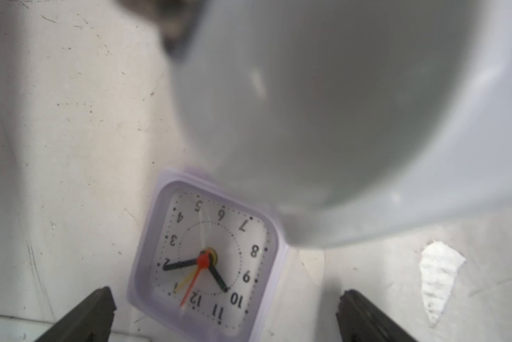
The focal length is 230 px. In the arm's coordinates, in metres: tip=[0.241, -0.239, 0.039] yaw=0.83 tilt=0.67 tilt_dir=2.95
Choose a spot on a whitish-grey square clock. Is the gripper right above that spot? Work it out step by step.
Whitish-grey square clock: at (204, 272)
Spot straight below the gripper: (230, 302)
Error right in the image ≈ -0.011 m
Error up in the image ≈ 0.010 m
Image right, in the arm's axes = (cos(yaw), sin(yaw)) = (cos(0.83), sin(0.83)) = (0.675, 0.738)
Image up, in the arm's axes = (-sin(yaw), cos(yaw)) = (-0.738, 0.675)
Move = error right × image right + error up × image up = -0.011 × (0.675, 0.738) + 0.010 × (-0.738, 0.675) = (-0.015, -0.001) m
New position = tip + move = (0.241, -0.239) + (-0.015, -0.001) = (0.226, -0.240) m
Distance to move = √((-0.015)² + (-0.001)²) = 0.015 m
Lined up (within 0.02 m)? 0.015 < 0.02, so yes
